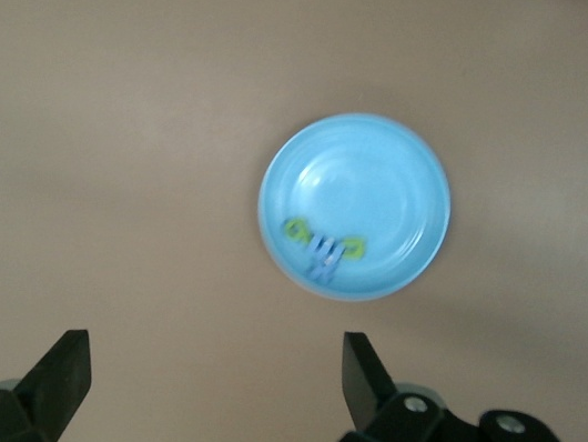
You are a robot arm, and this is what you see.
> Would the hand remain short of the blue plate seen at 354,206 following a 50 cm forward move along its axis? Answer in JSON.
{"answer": false}
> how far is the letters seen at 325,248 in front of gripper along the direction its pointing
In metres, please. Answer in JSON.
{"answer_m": 0.328}
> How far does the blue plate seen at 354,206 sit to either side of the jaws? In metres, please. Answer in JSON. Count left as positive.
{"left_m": -0.136}
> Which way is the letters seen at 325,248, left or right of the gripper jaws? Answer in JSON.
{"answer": "right"}
